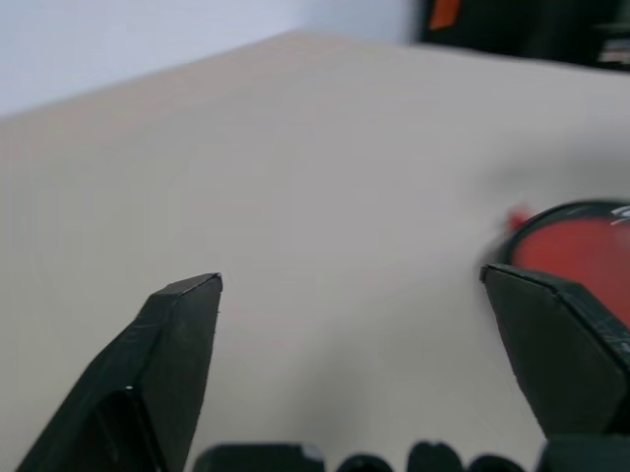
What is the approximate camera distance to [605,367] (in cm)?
6.2

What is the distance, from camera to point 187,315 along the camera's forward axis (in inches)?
3.04

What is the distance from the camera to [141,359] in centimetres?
6.1

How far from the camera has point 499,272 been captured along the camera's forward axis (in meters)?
0.096

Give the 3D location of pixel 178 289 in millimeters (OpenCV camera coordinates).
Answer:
(-29, 11, 83)

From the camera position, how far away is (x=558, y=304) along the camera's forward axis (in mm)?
72

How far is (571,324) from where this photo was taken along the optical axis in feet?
0.225

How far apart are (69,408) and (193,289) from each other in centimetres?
3.2

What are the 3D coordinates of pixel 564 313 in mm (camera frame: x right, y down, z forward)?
(46, 13, 71)

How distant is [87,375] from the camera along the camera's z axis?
0.061 meters

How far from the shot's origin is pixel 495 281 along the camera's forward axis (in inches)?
3.88

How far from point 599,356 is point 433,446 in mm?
32

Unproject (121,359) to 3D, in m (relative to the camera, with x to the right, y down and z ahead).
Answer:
(-0.031, 0.019, 0.062)

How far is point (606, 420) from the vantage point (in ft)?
0.203
